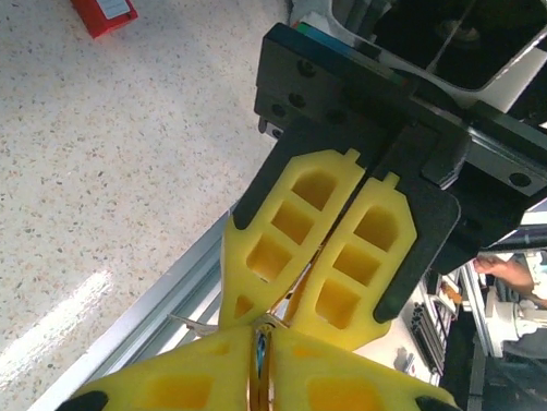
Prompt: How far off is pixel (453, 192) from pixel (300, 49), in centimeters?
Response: 7.1 centimeters

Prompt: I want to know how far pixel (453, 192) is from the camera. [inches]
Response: 5.8 inches

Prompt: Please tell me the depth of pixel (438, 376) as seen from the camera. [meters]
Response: 0.902 meters

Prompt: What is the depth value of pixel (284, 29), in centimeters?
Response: 13.0 centimeters

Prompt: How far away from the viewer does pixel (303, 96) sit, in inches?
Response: 5.6 inches

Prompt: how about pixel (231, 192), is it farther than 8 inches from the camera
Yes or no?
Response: Yes

